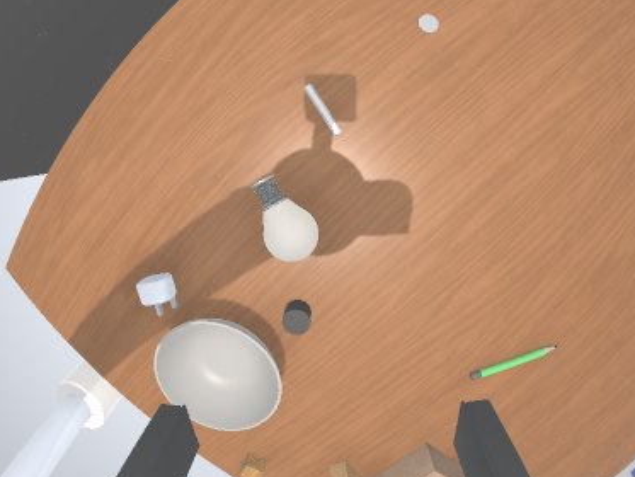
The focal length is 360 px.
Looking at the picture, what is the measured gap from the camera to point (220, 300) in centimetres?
38.1

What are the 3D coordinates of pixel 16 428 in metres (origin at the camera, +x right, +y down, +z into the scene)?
(-2.112, 1.209, 1.563)

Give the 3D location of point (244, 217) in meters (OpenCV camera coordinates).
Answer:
(-0.075, -0.022, 0.359)

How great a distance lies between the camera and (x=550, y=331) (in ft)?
1.246

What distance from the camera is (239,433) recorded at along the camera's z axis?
0.426m

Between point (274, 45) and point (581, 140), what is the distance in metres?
0.357

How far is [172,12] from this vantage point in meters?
0.311

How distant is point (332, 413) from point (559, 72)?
0.499 metres

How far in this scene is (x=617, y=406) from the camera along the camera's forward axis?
41.2cm

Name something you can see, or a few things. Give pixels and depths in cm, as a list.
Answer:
- coin (428,22): 30.6 cm
- bulb (285,224): 31.1 cm
- cap (297,317): 35.4 cm
- pen (511,363): 38.1 cm
- bowl (218,373): 39.9 cm
- plug (157,292): 34.5 cm

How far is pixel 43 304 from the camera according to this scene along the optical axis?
393 millimetres

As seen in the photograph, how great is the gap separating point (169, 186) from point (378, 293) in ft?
0.827

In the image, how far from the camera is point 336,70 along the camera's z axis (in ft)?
1.062

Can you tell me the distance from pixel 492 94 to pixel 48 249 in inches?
22.03

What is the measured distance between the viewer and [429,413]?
410 mm
